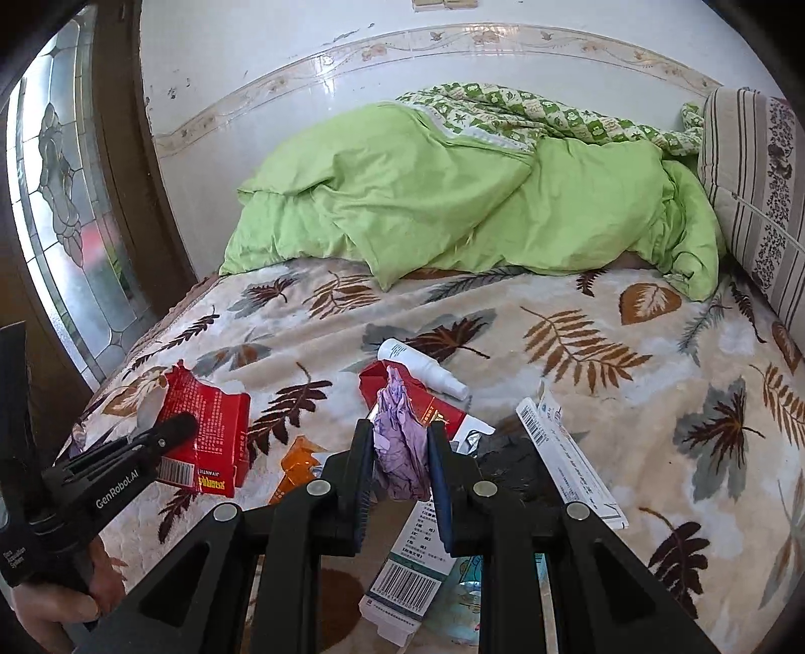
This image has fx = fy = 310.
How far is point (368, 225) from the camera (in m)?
0.463
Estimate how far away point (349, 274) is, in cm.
52.8
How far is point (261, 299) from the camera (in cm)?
52.4
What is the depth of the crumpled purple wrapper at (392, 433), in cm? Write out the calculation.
True size ≈ 1.9 cm
Opposite edges: (374, 435), (426, 431)
Apparent size = √((426 − 374)² + (435 − 431)²) = 52 px
Distance from the camera = focal length × true size ÷ apparent size = 310 × 1.9 ÷ 52 = 11.3 cm
